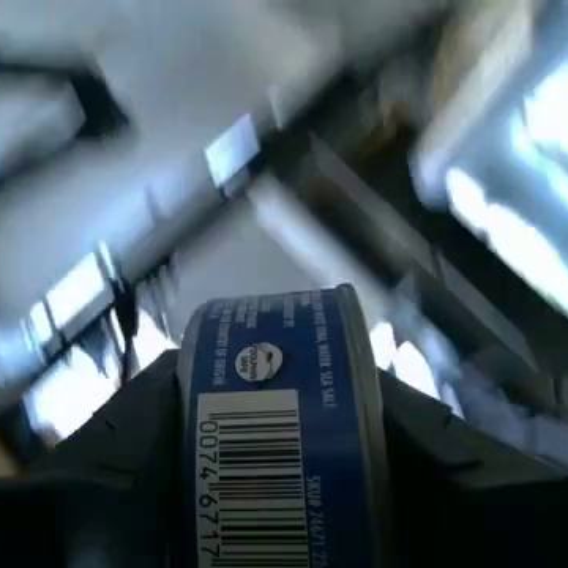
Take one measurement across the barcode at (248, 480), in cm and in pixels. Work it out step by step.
True size ≈ 1.5 cm
Endpoints: (195, 483), (301, 478)
Apparent size = √((301 − 195)² + (483 − 478)²) = 106 px
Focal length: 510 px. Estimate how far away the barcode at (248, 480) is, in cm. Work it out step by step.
Depth = focal length × true size ÷ apparent size = 510 × 1.5 ÷ 106 = 7.2 cm
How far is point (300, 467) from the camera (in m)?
0.073
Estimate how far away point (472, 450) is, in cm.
6.4
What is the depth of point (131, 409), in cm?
7.6
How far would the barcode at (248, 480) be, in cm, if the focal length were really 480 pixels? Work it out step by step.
Depth = focal length × true size ÷ apparent size = 480 × 1.5 ÷ 106 = 6.8 cm
